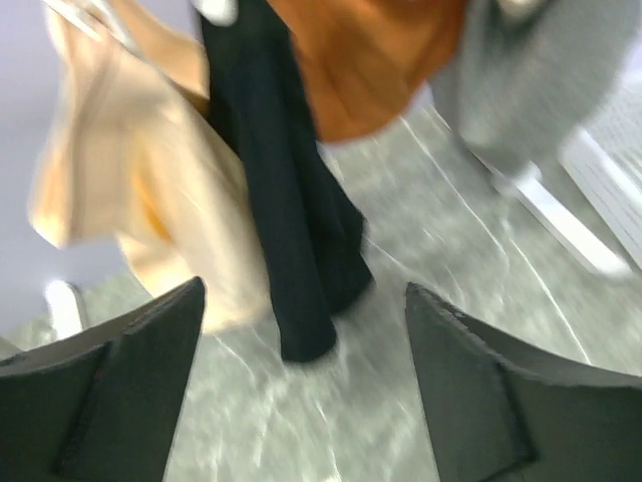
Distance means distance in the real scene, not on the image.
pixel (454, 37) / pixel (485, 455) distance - 14.5 in.
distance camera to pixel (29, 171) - 16.9 in.
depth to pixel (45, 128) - 16.2 in.
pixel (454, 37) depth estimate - 13.9 in.
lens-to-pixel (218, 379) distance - 18.2 in.
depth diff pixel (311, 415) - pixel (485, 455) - 13.6 in.
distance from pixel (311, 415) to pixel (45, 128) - 16.4 in.
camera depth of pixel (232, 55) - 7.2 in.
